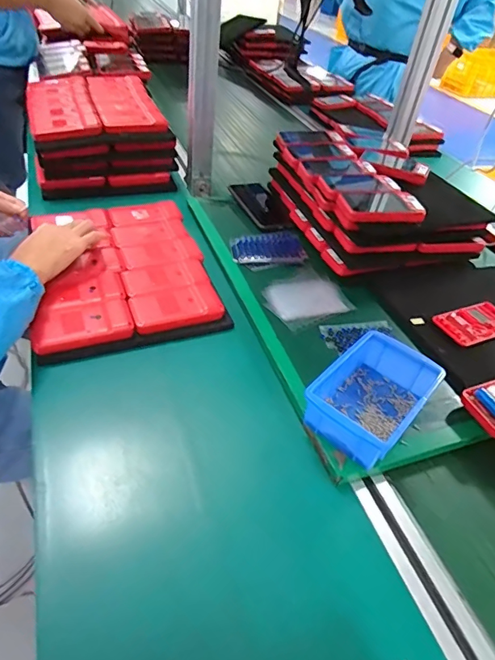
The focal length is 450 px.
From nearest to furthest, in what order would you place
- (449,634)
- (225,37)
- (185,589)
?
(449,634) < (185,589) < (225,37)

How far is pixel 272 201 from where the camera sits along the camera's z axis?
3.025ft

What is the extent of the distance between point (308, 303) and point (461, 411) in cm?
25.0

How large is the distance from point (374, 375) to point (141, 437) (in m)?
0.285

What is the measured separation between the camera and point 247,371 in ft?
1.859

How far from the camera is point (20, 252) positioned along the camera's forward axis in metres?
0.594

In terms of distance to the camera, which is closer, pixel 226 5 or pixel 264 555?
pixel 264 555

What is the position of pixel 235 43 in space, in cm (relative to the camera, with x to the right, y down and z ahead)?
(-4.7, -115.4, 180.0)

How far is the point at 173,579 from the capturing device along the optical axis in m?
0.421

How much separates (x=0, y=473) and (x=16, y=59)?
1.012m

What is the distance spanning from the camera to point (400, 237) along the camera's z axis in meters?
0.689

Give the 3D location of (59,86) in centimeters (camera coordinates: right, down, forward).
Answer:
(-39.9, -51.8, 95.1)

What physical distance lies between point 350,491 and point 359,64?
165.3 centimetres

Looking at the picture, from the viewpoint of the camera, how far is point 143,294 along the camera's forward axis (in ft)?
2.047

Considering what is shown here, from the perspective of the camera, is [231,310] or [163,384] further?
[231,310]

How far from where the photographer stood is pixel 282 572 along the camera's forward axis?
1.418ft

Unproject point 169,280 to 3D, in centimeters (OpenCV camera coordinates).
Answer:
(-11.3, -7.1, 64.7)

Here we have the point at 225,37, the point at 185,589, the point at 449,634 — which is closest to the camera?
the point at 449,634

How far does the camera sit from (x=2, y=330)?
1.515ft

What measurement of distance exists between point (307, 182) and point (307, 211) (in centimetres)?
5.0

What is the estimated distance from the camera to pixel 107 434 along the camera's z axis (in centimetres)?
49.0

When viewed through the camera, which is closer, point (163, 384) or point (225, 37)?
point (163, 384)

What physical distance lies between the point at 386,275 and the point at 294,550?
440mm
